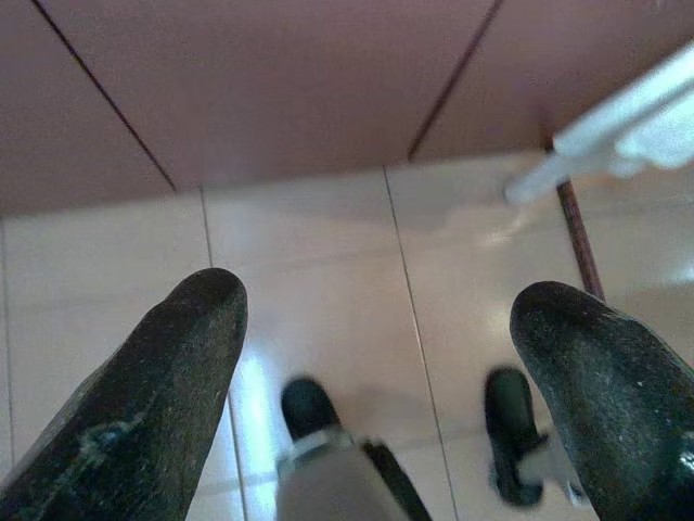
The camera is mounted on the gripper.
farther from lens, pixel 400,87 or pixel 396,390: Pixel 396,390.
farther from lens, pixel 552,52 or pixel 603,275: Pixel 603,275.
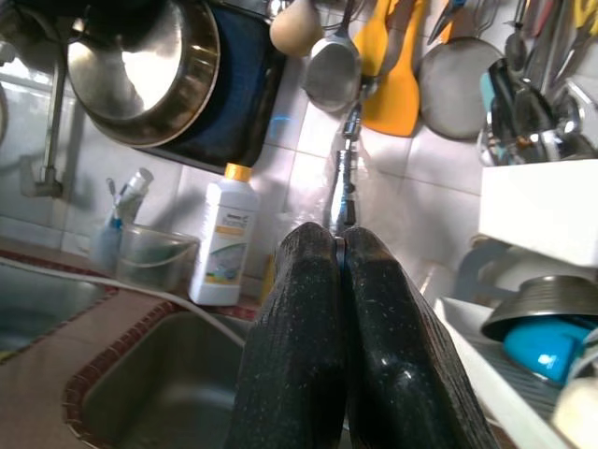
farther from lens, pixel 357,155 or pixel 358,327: Pixel 357,155.
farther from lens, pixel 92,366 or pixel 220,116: Pixel 220,116.
